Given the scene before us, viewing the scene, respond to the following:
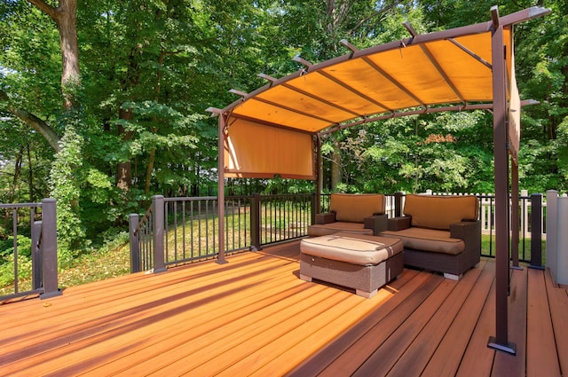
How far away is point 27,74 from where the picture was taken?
26.9ft

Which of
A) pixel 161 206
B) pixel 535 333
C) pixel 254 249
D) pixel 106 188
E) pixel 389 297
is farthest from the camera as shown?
pixel 106 188

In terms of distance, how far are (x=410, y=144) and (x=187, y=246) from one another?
789cm

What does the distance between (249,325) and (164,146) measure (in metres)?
7.23

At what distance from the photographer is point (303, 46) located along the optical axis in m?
9.52

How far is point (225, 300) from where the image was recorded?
2676mm

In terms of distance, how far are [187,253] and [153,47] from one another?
18.8 feet

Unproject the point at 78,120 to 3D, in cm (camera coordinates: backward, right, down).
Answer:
(-731, -539, -179)

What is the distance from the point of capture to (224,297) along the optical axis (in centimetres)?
274

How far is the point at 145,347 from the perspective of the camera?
1902 mm

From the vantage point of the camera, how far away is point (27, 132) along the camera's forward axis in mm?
9945

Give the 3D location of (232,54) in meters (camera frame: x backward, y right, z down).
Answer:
(-9.56, -1.78, -4.60)

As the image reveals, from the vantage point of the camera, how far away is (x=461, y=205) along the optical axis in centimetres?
371

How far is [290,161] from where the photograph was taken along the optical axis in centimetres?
526

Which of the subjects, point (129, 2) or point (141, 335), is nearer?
point (141, 335)

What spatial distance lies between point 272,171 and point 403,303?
3.06 m

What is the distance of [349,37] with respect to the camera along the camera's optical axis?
984cm

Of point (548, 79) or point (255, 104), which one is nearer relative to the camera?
point (255, 104)

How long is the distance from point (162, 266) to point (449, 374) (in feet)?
10.4

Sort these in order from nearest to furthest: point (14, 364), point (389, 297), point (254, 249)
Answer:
point (14, 364)
point (389, 297)
point (254, 249)

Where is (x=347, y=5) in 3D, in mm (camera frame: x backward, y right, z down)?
(-10133, 2307, -6646)

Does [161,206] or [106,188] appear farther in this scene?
[106,188]

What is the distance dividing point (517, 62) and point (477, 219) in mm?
8864
